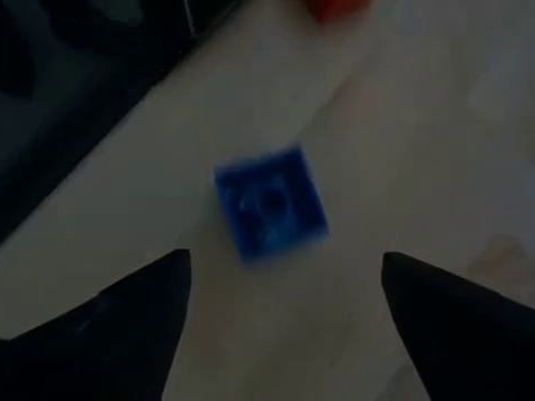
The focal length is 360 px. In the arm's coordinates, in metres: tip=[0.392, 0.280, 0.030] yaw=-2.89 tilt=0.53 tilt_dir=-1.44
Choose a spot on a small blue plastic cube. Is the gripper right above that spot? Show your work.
Small blue plastic cube: at (272, 206)
Spot straight below the gripper: (277, 263)
Offset right in the picture ≈ -0.004 m
Offset up in the picture ≈ 0.019 m
Picture right, in the arm's axes = (cos(yaw), sin(yaw)) = (cos(-2.89), sin(-2.89)) = (-0.969, -0.249)
Picture up, in the arm's axes = (-sin(yaw), cos(yaw)) = (0.249, -0.969)
Move = offset right × picture right + offset up × picture up = -0.004 × (-0.969, -0.249) + 0.019 × (0.249, -0.969) = (0.009, -0.017) m
Target = tip + move = (0.392, 0.280) + (0.009, -0.017) = (0.401, 0.263) m
Distance to move = √(0.009² + (-0.017)²) = 0.019 m
Lined up (within 0.02 m)? 0.019 < 0.02, so yes
